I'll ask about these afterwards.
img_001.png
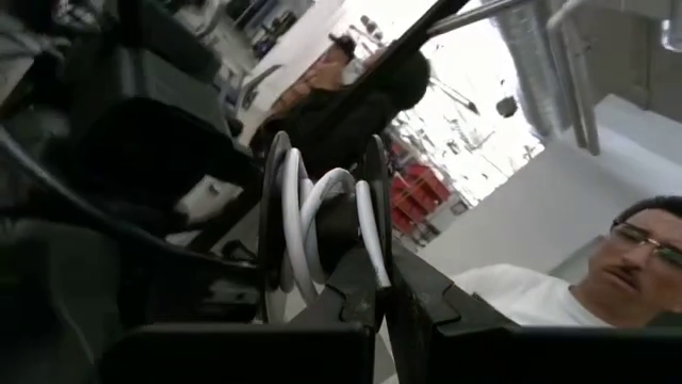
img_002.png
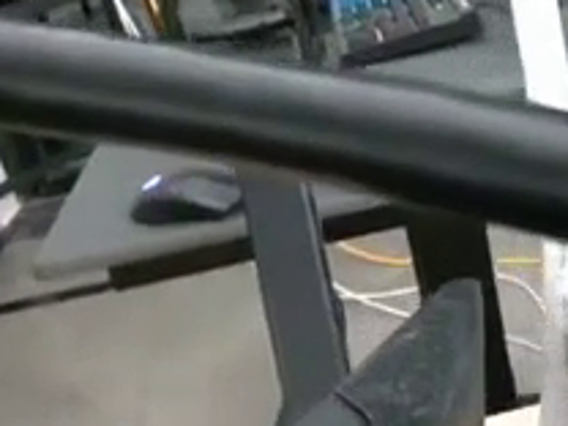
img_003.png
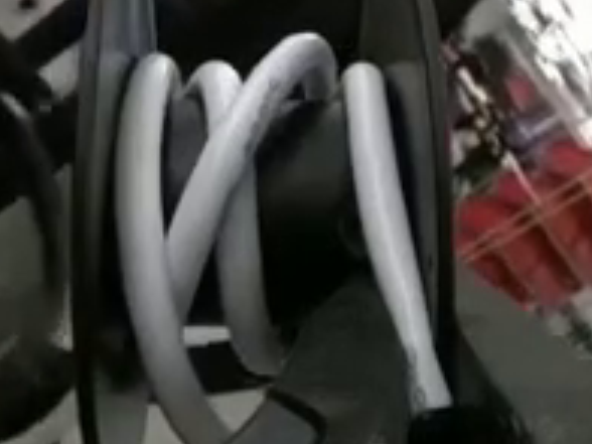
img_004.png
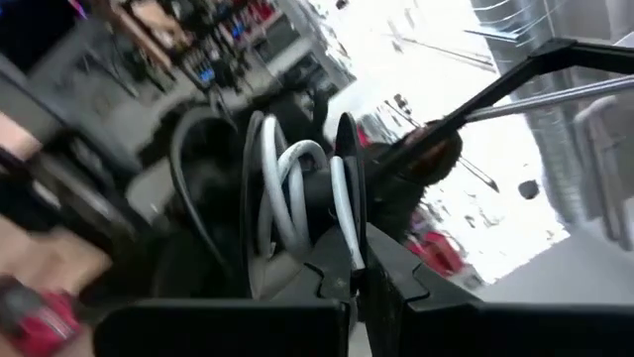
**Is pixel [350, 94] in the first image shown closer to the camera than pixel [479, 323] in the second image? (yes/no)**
no

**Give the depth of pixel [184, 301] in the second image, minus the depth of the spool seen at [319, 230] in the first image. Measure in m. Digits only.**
2.50

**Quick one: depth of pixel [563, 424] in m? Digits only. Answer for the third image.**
0.07

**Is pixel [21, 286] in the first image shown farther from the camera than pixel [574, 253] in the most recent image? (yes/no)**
no

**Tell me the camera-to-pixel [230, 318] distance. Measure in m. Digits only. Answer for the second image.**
2.46

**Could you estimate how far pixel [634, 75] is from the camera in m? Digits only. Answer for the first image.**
2.55

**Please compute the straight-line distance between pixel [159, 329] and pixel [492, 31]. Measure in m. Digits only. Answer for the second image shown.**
1.76

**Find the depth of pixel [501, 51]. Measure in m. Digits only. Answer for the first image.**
2.96

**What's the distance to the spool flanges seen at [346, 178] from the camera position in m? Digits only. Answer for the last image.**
0.11

